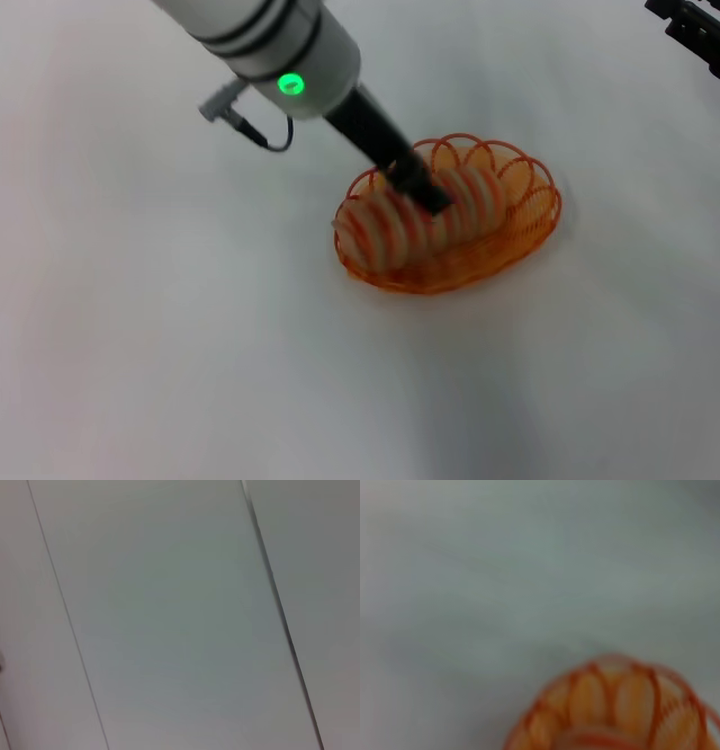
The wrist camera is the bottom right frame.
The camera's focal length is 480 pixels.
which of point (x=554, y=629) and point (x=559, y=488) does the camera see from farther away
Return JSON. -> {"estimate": "point (x=559, y=488)"}
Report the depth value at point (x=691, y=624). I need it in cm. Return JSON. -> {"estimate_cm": 33.5}
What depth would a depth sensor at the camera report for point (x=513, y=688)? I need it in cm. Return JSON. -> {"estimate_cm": 30.1}
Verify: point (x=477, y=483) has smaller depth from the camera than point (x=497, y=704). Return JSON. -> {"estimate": false}
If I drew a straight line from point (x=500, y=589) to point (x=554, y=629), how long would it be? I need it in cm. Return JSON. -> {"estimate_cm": 4.6}
